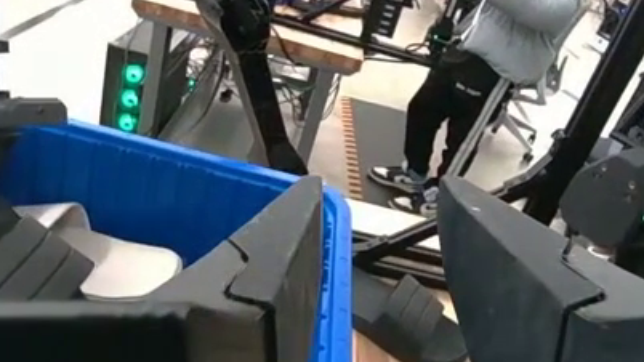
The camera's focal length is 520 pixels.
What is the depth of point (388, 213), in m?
0.855
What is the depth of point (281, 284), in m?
0.063
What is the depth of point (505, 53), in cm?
190.7
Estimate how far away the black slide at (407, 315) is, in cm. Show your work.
True span: about 9.4 cm
Opposite edges: (383, 349), (427, 290)
Span in the image = sqrt((427 - 383)^2 + (349 - 290)^2) = 74 px
Depth = focal length * true span / span in the image = 520 * 9.4 / 74 = 66.1 cm
